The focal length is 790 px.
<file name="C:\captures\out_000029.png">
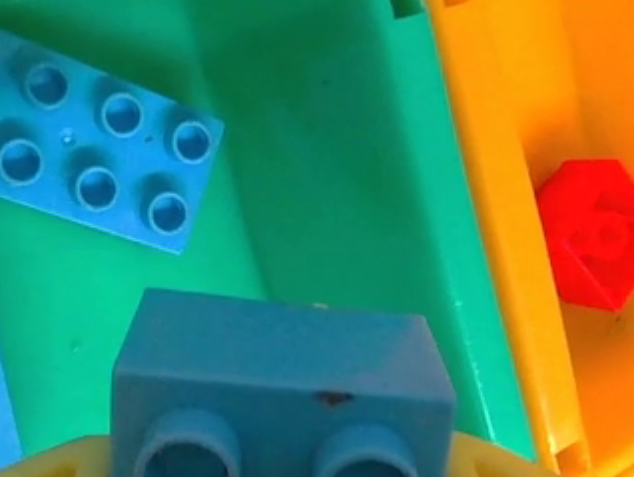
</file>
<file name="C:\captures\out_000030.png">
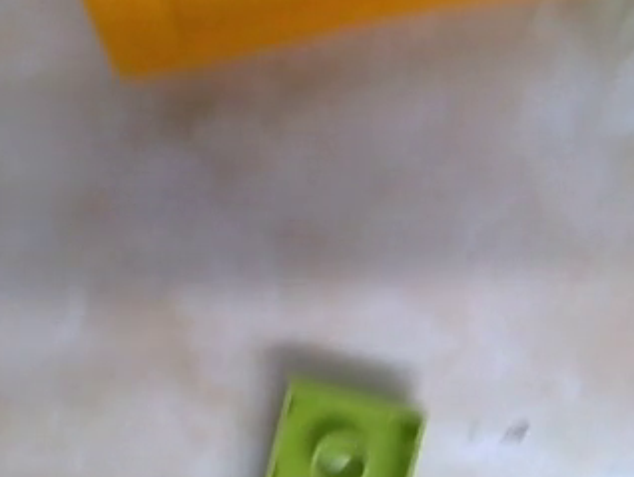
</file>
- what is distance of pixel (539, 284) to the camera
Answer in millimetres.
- 191mm
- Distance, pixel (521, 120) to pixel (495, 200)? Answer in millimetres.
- 20mm
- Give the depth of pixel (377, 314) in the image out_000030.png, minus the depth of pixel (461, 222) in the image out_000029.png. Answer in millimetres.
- 54mm
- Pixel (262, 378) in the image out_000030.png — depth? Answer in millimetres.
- 191mm
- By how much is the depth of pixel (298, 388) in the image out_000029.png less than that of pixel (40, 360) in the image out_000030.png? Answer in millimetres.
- 119mm
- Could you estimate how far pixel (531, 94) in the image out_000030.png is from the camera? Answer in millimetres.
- 189mm
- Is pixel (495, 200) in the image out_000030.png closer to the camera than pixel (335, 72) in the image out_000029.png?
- no
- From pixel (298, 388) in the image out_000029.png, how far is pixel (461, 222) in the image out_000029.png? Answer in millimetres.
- 72mm
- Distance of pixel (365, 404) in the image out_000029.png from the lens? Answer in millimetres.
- 72mm
